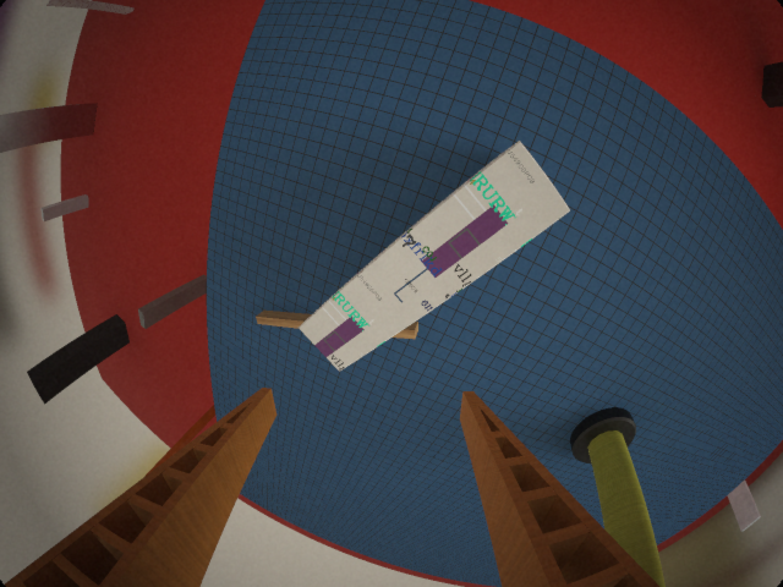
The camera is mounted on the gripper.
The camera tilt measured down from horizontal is 62°.
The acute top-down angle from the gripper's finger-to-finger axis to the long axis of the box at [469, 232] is 42°.
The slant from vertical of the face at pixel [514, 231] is 90°.
